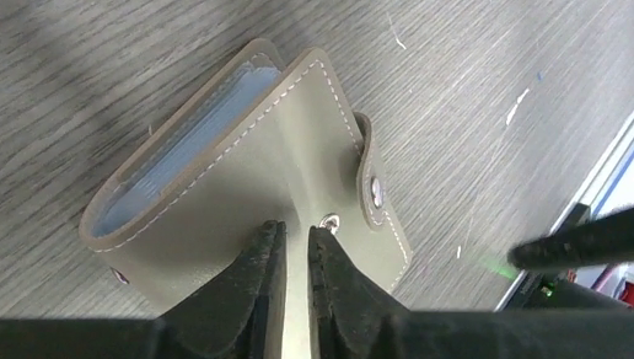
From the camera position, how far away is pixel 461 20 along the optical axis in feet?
0.76

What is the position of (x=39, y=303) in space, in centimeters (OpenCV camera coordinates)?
(-6.8, 3.0, 12.8)

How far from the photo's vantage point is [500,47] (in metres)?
0.27

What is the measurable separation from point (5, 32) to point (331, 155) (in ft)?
0.28

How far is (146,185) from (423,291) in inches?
7.44

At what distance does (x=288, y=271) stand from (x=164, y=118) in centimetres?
5.8

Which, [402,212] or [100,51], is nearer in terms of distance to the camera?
[100,51]

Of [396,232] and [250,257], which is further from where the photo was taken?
[396,232]

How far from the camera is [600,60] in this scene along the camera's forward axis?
39.0 centimetres

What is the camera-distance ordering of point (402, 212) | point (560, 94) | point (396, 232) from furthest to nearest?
point (560, 94), point (402, 212), point (396, 232)

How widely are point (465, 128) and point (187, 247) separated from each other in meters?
0.17

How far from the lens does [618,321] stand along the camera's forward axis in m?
0.03

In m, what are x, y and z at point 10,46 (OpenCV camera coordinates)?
(-0.063, -0.027, 0.106)

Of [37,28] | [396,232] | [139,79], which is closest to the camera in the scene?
[37,28]

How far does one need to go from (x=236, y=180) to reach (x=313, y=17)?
0.211 feet

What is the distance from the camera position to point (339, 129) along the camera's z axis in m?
0.15

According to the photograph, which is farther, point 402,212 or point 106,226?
point 402,212

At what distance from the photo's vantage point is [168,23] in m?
0.13

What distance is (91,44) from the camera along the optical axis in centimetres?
11.8

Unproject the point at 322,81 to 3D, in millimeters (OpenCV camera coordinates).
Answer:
(1, -26, 142)

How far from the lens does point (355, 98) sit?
194mm

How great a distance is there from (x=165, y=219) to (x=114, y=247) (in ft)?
0.04

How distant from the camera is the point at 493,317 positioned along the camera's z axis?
0.03 m
